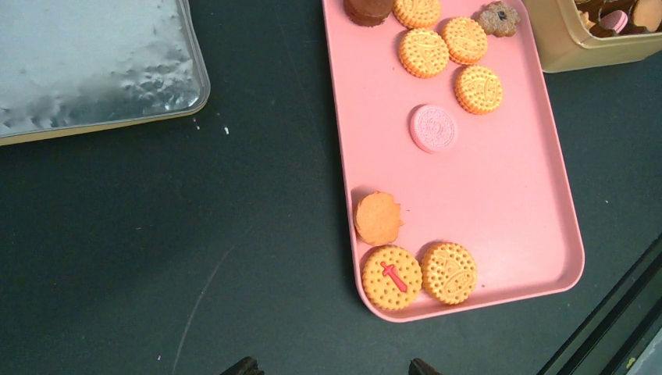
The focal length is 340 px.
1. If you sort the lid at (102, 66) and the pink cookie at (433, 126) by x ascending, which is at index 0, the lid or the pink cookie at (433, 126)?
the lid
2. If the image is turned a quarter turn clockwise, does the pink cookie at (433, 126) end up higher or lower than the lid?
lower
